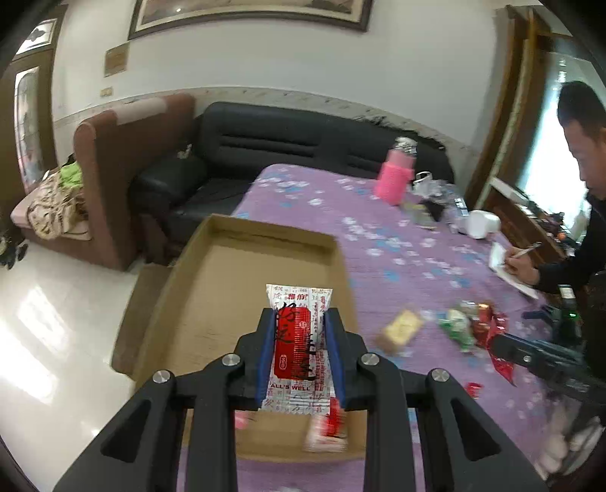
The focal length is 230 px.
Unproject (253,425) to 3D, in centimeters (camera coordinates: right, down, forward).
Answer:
(-4.2, 15.3, 16.5)

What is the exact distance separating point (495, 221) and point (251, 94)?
161.4 centimetres

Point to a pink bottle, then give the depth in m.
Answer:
(396,172), 0.531 m

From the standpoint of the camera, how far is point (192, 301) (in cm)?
25.2

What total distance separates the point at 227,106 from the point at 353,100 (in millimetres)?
862

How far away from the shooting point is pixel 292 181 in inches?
22.76

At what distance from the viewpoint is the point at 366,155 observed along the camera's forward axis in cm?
137.3

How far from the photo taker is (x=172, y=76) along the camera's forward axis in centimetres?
118.4

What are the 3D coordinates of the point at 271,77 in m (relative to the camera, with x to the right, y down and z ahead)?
(-0.200, -1.230, 1.259)

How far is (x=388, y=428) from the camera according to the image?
0.045m

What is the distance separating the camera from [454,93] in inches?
45.82

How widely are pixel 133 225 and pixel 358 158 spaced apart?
1.445 m

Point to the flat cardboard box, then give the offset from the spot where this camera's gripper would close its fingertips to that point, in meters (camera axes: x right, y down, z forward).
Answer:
[235,288], offset (-0.082, 0.007, 0.154)

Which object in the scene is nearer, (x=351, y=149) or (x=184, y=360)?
(x=184, y=360)

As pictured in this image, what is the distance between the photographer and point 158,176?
988mm

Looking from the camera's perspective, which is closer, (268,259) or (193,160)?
(268,259)

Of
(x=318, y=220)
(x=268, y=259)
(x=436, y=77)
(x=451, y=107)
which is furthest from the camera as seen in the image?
(x=451, y=107)

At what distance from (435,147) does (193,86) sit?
6.063ft

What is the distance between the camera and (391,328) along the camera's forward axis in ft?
0.908

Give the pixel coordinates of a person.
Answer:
[593,154]
